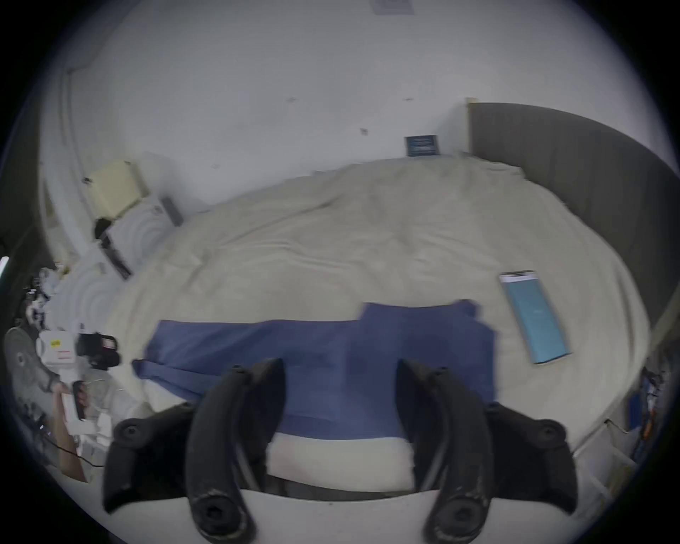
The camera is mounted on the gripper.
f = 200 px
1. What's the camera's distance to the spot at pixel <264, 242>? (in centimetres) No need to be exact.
54
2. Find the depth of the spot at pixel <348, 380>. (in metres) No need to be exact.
0.21
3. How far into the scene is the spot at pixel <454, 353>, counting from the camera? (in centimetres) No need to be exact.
21
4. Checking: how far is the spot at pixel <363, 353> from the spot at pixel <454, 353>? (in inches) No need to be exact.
4
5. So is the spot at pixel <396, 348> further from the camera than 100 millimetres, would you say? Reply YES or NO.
YES
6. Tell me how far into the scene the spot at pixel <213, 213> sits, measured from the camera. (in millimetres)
1057
